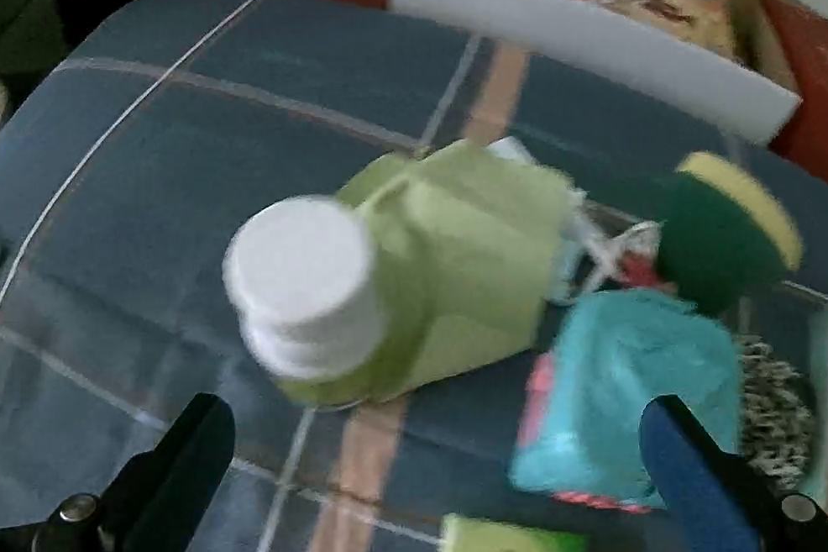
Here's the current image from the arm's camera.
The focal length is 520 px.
[request] Looking at a transparency of this image from its reverse side, is the teal pack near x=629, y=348 to the right or left?
[reply] left
[request] If the white cap near x=298, y=268 were moved slightly leftward in the frame, would it get farther from the teal pack in the image?
[reply] yes
